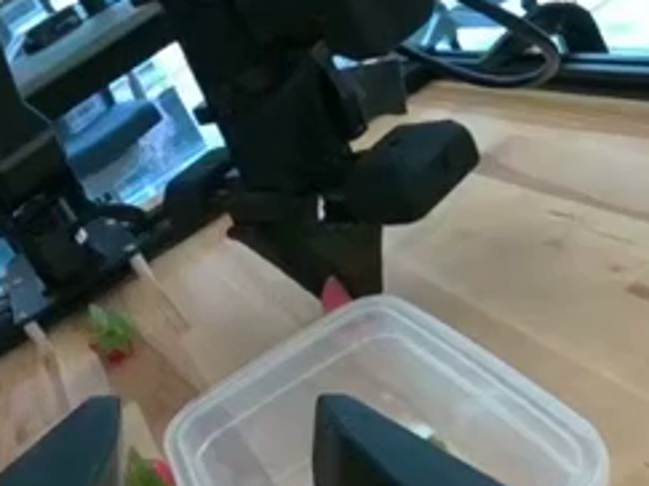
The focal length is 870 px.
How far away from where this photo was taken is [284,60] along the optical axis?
0.43 m

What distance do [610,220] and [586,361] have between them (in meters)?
0.12

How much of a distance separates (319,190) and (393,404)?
0.12 meters

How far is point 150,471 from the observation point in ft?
1.42

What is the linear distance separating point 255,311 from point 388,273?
0.09 m

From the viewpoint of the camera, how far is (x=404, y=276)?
53.8 centimetres

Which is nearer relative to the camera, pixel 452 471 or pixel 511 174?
pixel 452 471

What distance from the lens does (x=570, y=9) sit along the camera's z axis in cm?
72.2

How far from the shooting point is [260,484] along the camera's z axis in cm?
41.4

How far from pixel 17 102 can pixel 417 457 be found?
63.3 centimetres

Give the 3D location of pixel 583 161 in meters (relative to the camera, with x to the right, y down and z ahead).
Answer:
(0.150, -0.048, 0.561)

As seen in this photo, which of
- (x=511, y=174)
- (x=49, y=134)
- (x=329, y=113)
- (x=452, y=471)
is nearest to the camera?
(x=452, y=471)

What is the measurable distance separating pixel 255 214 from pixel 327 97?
74 millimetres

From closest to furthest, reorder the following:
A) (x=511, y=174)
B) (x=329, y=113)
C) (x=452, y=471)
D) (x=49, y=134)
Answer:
1. (x=452, y=471)
2. (x=329, y=113)
3. (x=511, y=174)
4. (x=49, y=134)

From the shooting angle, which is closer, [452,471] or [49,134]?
[452,471]

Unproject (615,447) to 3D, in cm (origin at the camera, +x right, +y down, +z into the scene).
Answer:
(10.7, 7.8, 35.2)

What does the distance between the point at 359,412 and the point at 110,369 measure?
0.53 m

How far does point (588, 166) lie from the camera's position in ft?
1.81

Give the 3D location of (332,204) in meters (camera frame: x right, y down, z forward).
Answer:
(0.002, -0.020, 0.470)

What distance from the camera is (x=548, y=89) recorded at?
67.9cm

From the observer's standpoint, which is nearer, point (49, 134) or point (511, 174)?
point (511, 174)

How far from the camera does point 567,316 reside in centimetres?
43.4

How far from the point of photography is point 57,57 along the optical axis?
50.66 inches
